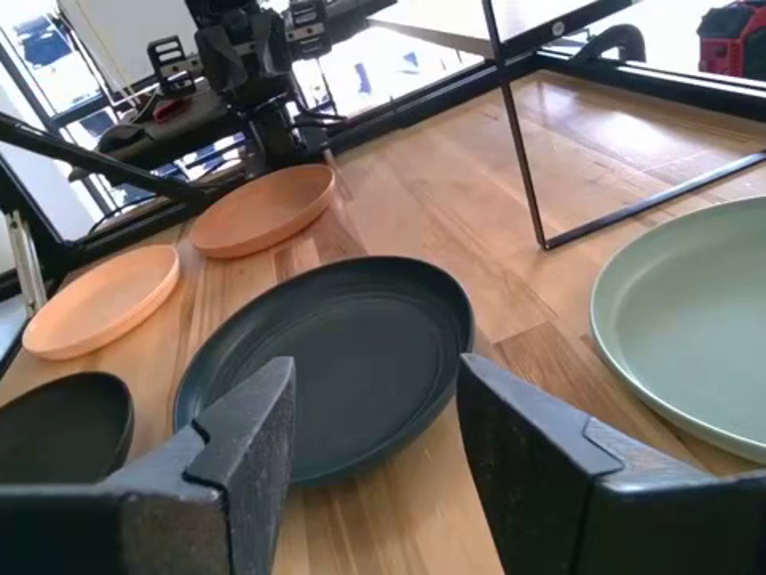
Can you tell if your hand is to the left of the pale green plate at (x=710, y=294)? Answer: Yes
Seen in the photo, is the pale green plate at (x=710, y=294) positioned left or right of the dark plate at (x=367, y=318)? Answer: Right
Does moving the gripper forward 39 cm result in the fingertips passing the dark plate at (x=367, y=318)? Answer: Yes
